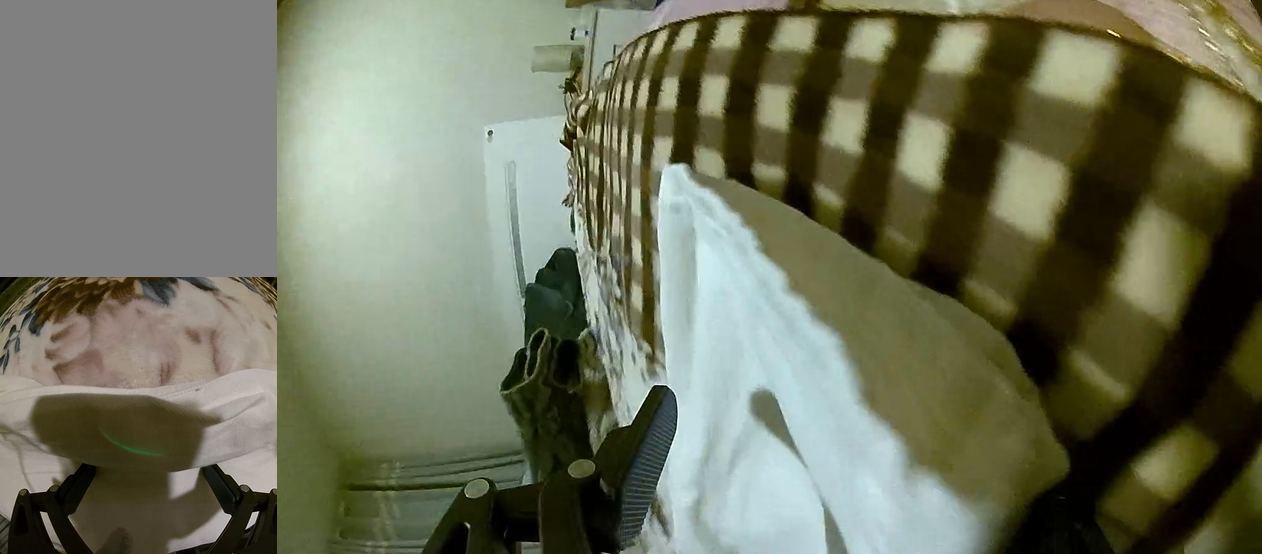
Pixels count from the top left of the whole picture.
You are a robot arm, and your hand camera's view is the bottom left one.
Estimate depth: the point at column 115, row 437.
A. 6.8 centimeters
B. 3.9 centimeters
=> A
In the actual world, the point at column 59, row 481 is how far from the point at column 127, row 526?
A. 10.1 centimeters
B. 6.4 centimeters
=> B
Is the point at column 124, row 314 less than 3 centimeters away from where the picture was taken?
A. No
B. Yes
=> A
6 centimeters: is the point at column 193, row 494 farther than that from the camera?
A. Yes
B. No
=> A
Does the point at column 96, row 426 lie beyond 20 centimeters of the camera?
A. No
B. Yes
=> A
Checking: how far is the point at column 59, row 481 from my camera right now?
A. 7.9 centimeters
B. 14.7 centimeters
=> A
